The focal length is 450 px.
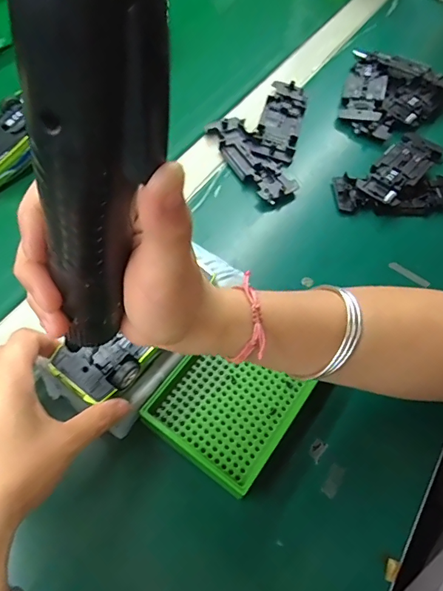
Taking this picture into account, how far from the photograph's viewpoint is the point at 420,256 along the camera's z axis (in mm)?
427

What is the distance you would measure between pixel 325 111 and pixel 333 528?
43.9 cm

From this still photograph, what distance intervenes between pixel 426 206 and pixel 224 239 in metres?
0.211

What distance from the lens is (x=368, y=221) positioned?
450mm

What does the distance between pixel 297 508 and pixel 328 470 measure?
0.118 feet

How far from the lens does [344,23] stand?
2.051 ft

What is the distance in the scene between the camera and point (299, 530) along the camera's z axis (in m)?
0.306

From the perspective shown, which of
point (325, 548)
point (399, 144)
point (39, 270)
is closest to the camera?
point (39, 270)

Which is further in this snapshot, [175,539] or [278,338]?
[175,539]

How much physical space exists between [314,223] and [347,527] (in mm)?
269

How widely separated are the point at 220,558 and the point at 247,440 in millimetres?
76

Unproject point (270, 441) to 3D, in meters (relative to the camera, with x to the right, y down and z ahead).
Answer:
(0.035, 0.105, 0.320)

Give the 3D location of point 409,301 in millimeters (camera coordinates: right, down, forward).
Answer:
(122, 4, 289)

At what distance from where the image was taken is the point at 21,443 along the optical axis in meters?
0.233

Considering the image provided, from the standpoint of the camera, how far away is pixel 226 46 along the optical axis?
0.865 meters

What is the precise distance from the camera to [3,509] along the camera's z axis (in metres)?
0.213

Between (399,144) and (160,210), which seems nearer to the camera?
(160,210)

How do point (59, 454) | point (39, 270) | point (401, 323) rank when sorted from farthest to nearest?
point (401, 323) → point (59, 454) → point (39, 270)

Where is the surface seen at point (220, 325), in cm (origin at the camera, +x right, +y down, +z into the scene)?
(0.0, 1.5, 22.7)

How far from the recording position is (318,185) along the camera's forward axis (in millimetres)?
468

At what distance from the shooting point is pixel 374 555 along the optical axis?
0.300 m

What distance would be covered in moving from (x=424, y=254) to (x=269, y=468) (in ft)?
0.832

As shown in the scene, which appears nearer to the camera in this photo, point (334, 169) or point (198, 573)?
point (198, 573)
